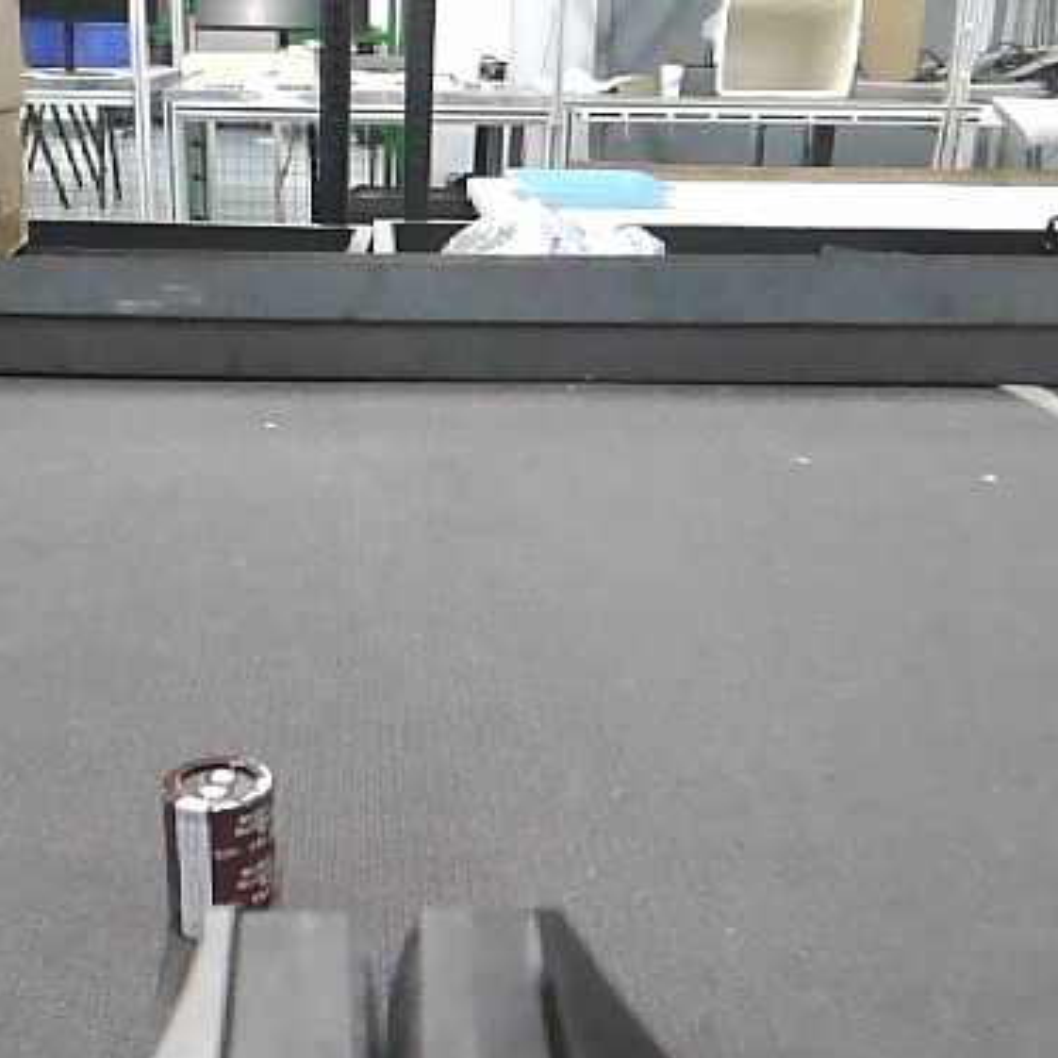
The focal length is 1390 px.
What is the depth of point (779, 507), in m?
0.698
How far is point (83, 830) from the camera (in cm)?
43.0
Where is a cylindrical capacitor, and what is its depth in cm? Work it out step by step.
Pixel: (222, 844)
Edge pixels: (167, 848), (271, 844)
Size in the image = √((271 − 167)² + (848 − 844)²) = 104 px
Real size ≈ 2.7 cm
Depth = focal length × real size ÷ size in the image = 1390 × 2.7 ÷ 104 = 36.1 cm
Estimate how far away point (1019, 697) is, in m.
0.507
